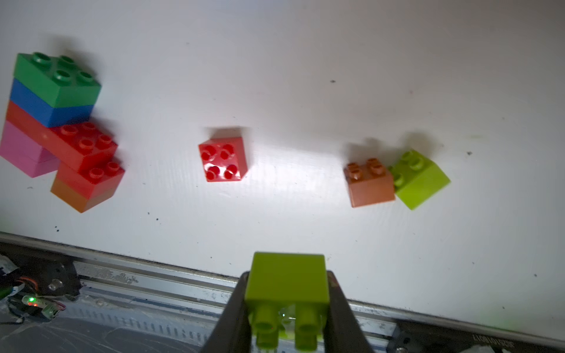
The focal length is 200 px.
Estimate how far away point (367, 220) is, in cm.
18.9
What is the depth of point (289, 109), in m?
0.162
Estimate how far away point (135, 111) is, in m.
0.174
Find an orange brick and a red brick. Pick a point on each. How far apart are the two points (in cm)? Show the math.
Orange brick: pixel (370, 183), depth ≈ 14.3 cm
Red brick: pixel (222, 159), depth ≈ 16.1 cm
Offset across the image ≈ 11.4 cm
Depth offset = 16.1 − 14.3 = 1.8 cm
Total distance = √(offset across the image² + depth offset²) = √(11.4² + 1.8²) = 11.5 cm
